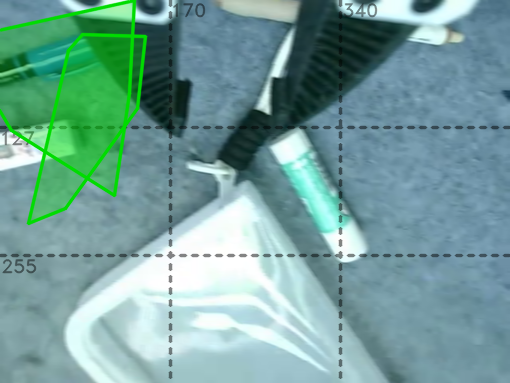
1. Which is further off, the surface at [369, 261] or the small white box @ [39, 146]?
The surface at [369, 261].
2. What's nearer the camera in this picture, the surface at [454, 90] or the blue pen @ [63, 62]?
The blue pen @ [63, 62].
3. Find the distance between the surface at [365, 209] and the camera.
Approximately 0.218m.
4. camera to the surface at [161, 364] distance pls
Approximately 0.210m.
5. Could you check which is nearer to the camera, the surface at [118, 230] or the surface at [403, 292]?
The surface at [118, 230].
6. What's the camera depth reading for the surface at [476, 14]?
Approximately 0.212m.
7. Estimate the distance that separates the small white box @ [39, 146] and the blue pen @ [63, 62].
Approximately 0.040m.
